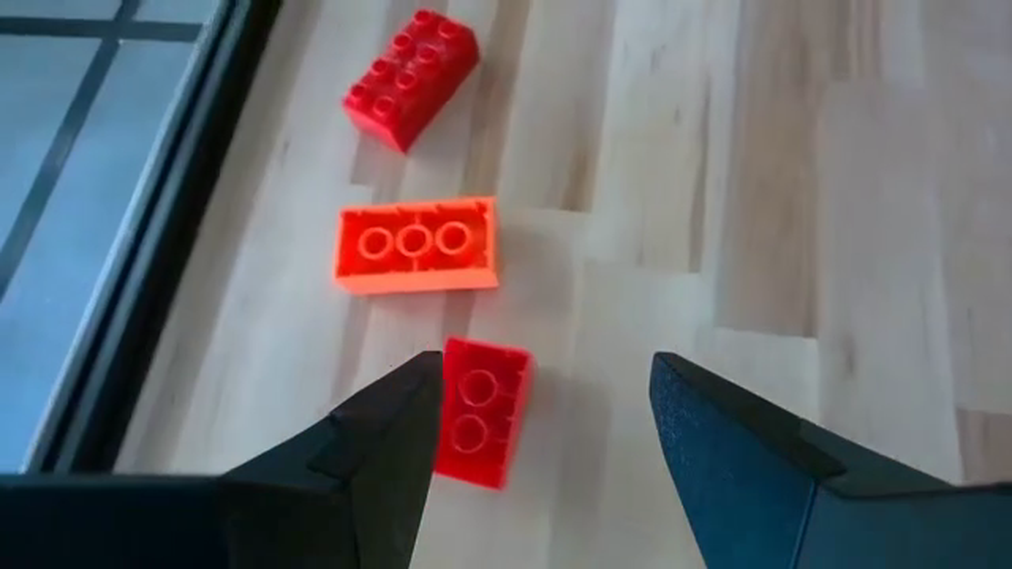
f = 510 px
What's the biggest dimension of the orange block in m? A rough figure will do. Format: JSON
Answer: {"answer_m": 0.06}
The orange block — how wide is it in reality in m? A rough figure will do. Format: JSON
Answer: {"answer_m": 0.04}
